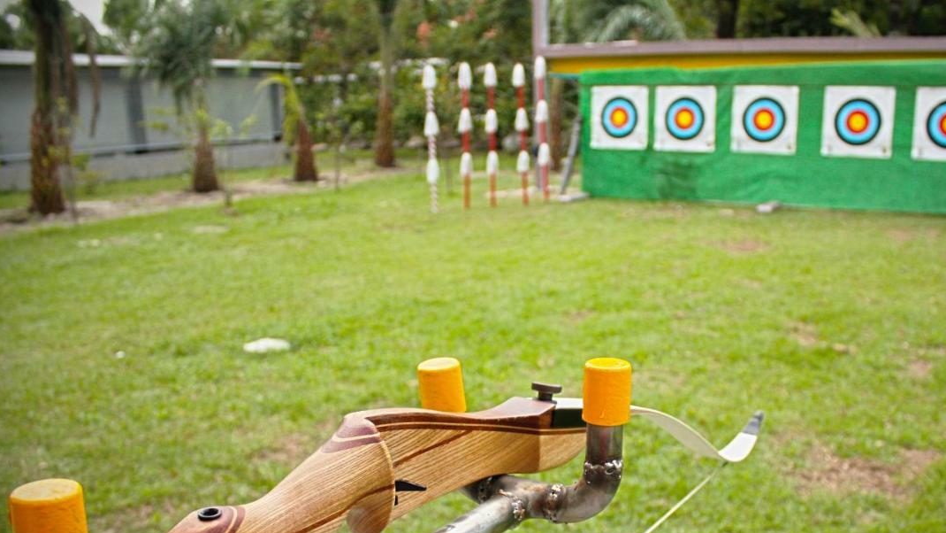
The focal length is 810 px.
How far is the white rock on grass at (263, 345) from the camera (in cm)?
409.8
